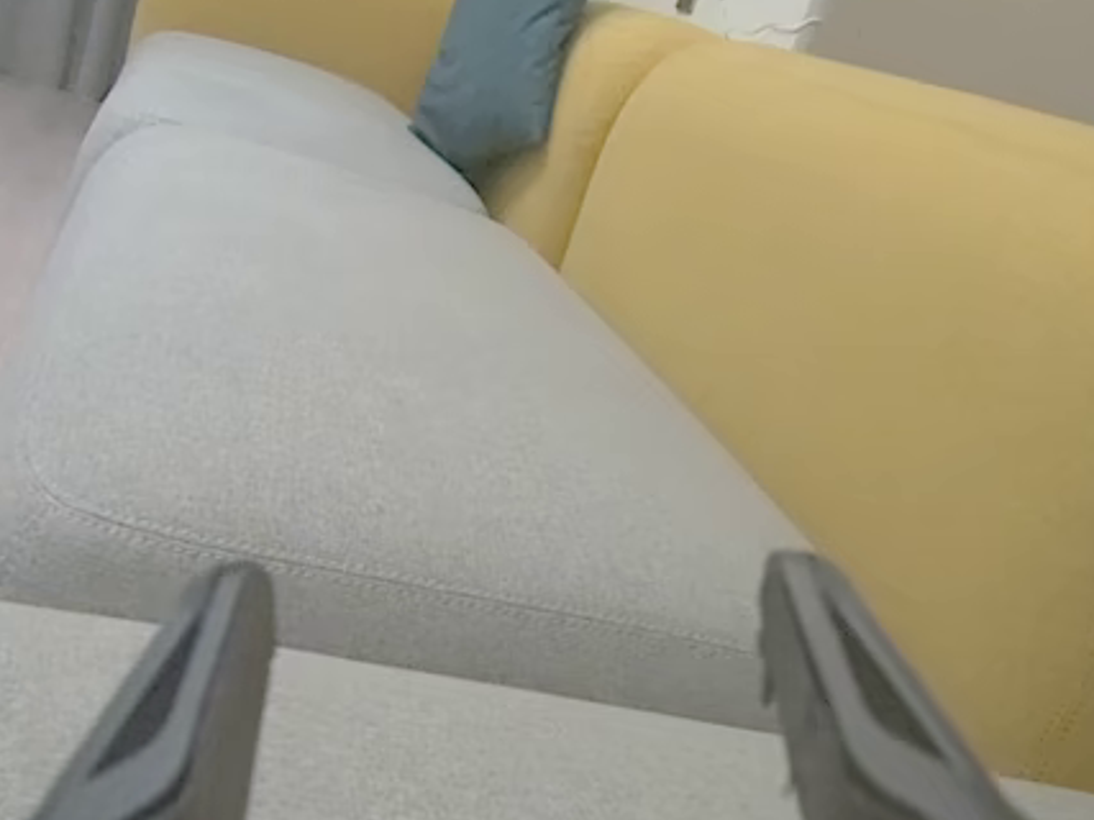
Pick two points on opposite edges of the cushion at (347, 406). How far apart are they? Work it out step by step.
Actual size: about 51.6 cm
Edge pixels: (19, 351), (744, 474)
Size in pixels = sqrt((744 - 19)^2 + (474 - 351)^2) = 735 px
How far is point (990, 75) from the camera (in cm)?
144.2
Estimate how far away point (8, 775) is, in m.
0.346
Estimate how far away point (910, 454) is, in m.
0.879
